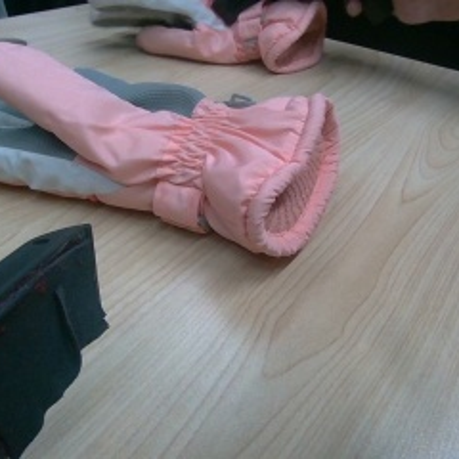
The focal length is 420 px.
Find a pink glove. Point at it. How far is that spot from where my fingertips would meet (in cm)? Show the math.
Where the fingertips would meet: pixel (291, 257), depth: about 11.4 cm
Pink glove: pixel (278, 31), depth: about 33.9 cm
Ahead = object depth - fingertip depth = 33.9 - 11.4 = 22.5 cm
Right of the fingertips: about 0.8 cm
Down from the fingertips: about -17.0 cm
Straight-line distance = sqrt(ahead^2 + right^2 + down^2) = sqrt(22.5^2 + 0.8^2 + (-17.0)^2) = 28.2 cm
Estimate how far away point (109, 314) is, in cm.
15.5
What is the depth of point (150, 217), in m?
0.20
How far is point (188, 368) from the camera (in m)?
0.14
